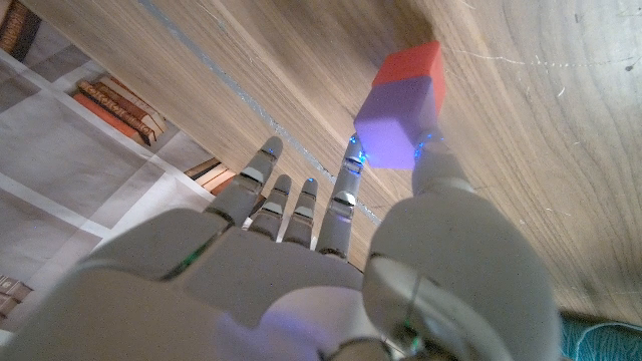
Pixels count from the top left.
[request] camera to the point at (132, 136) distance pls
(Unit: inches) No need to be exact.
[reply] About 18 inches from the camera.
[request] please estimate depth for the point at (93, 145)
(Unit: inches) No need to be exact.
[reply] The camera is 16 inches from the point at (93, 145).
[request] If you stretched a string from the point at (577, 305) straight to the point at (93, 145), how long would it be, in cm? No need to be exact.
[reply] Around 87 centimetres, point to point.
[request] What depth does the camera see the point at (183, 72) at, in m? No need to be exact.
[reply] Estimated at 0.34 metres.
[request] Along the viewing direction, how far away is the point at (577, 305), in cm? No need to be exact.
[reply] Depth: 37 centimetres.
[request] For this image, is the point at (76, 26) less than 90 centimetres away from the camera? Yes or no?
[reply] yes
